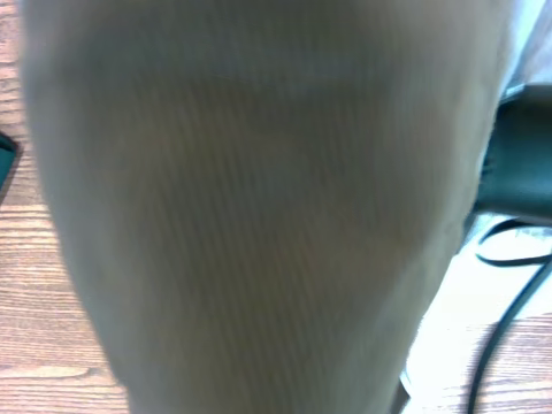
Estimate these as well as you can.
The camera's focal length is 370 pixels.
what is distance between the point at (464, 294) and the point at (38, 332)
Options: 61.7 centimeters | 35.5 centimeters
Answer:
35.5 centimeters
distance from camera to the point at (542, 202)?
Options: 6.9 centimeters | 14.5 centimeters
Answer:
14.5 centimeters
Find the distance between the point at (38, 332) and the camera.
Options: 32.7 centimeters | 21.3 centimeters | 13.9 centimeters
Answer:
32.7 centimeters
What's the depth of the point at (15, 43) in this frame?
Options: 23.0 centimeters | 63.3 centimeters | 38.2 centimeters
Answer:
23.0 centimeters
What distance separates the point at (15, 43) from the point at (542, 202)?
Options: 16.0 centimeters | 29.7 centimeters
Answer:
29.7 centimeters
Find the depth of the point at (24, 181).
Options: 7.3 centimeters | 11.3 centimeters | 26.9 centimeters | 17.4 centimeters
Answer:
26.9 centimeters
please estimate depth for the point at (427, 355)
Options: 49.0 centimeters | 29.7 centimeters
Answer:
29.7 centimeters
